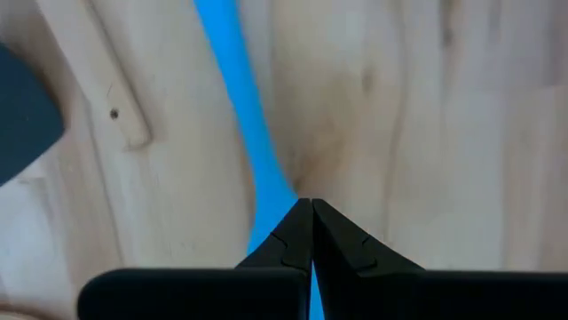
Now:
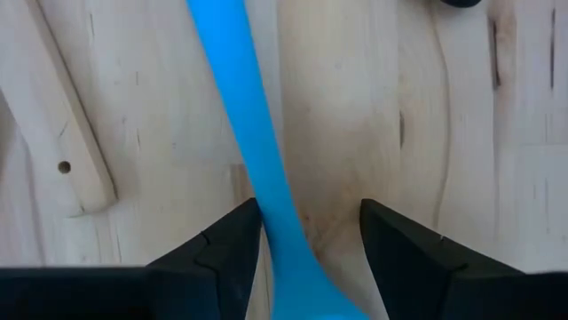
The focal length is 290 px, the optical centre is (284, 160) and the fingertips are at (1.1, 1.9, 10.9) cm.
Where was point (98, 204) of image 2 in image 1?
[141, 141]
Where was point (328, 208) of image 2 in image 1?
[308, 146]
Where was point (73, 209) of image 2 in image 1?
[123, 145]
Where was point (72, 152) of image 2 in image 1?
[118, 104]
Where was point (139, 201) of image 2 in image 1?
[168, 141]
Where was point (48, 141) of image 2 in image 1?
[101, 96]
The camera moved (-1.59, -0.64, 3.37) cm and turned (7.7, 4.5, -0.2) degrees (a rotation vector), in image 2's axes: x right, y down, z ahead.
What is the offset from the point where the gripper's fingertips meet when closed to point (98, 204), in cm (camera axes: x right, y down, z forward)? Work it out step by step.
Same point in image 1: (141, 141)
Lens distortion: small
With the camera's turn undone = (141, 141) rotated by (-7.7, -4.5, 0.2) degrees = (111, 180)
Parallax in y = 180 - 204 = -24 px
Pixels from centre = 180 - 160 = 20 px
Depth = (focal length * move down - pixels from centre * move ahead) / parallax = (290 * (-0.64) - 20 * 3.37) / (-24) = (-185.6 - 67.4) / (-24) = -253 / (-24) = 10.5 cm
Right of the camera = (x - centre x) * depth / focal length = (98 - 284) * 10.5 / 290 = -6.7 cm
Down from the camera = (y - centre y) * depth / focal length = (204 - 160) * 10.5 / 290 = 1.6 cm
From the fingertips = (right, down, depth) - fingertips = (-6.7, 1.6, 10.5) - (1.1, 1.9, 10.9) = (-7.8, -0.3, -0.4) cm
Would the fingertips close on that exact spot? no
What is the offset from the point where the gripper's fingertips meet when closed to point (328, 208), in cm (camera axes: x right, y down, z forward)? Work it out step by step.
Same point in image 1: (308, 146)
Lens distortion: small
With the camera's turn undone = (308, 146) rotated by (-7.7, -4.5, 0.2) degrees = (285, 185)
Parallax in x = 285 - 328 = -43 px
Pixels from centre = 285 - 284 = 1 px
Depth = (focal length * move right - pixels from centre * move ahead) / parallax = (290 * (-1.59) - 1 * 3.37) / (-43) = (-461.1 - 3.37) / (-43) = -464.47 / (-43) = 10.8 cm
Right of the camera = (x - centre x) * depth / focal length = (328 - 284) * 10.8 / 290 = 1.6 cm
Down from the camera = (y - centre y) * depth / focal length = (208 - 160) * 10.8 / 290 = 1.8 cm
From the fingertips = (right, down, depth) - fingertips = (1.6, 1.8, 10.8) - (1.1, 1.9, 10.9) = (0.5, -0.1, -0.1) cm
Would the fingertips close on that exact spot? yes
